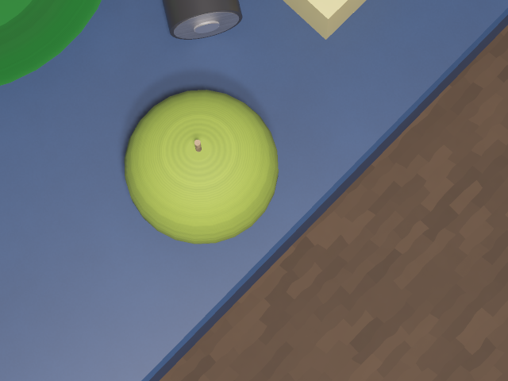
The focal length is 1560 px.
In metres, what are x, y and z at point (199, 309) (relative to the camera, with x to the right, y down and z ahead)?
(-0.024, 0.052, 0.678)

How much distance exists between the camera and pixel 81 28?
686 mm

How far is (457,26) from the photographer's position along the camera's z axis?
70.7 centimetres

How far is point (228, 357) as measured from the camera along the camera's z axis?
157.4cm

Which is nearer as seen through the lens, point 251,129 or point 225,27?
point 251,129

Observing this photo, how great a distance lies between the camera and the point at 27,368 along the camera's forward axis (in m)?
0.67

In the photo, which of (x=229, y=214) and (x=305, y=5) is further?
(x=305, y=5)

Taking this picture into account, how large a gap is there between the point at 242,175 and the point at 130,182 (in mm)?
49

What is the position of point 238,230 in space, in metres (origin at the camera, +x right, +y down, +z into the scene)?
(-0.006, 0.017, 0.651)

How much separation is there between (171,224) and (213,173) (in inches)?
1.17

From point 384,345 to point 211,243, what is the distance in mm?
939

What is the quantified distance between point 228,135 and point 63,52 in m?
0.11

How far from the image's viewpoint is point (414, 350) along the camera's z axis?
157.4cm

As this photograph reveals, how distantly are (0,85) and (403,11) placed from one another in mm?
184

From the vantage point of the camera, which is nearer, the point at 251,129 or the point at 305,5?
the point at 251,129

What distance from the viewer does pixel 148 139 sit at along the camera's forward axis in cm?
64.0

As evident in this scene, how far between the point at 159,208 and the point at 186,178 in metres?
0.02

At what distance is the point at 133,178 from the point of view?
0.65m

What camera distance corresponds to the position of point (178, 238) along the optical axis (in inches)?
25.75

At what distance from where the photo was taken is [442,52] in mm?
704

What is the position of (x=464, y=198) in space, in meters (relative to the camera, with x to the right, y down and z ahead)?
(0.217, 0.008, 1.610)
